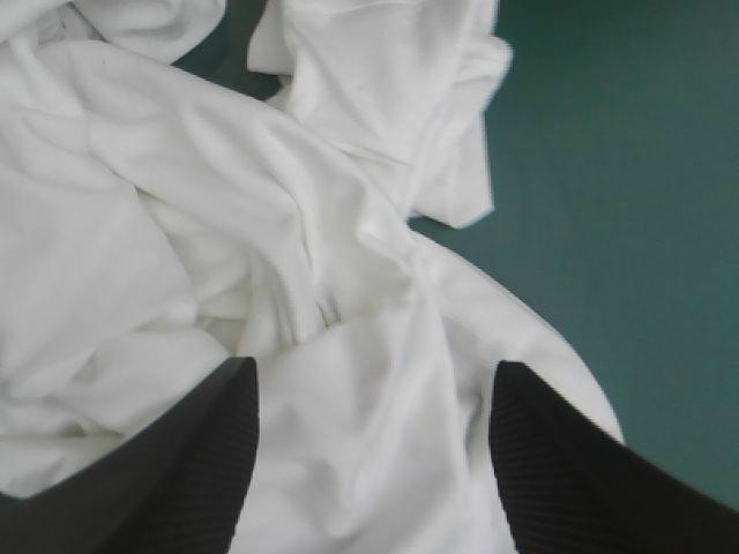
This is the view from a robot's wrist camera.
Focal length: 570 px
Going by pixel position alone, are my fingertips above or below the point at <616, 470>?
above
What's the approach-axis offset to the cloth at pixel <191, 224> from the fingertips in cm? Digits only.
12.6
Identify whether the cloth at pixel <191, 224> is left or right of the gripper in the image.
left
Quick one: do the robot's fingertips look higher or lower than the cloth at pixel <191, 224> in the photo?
lower
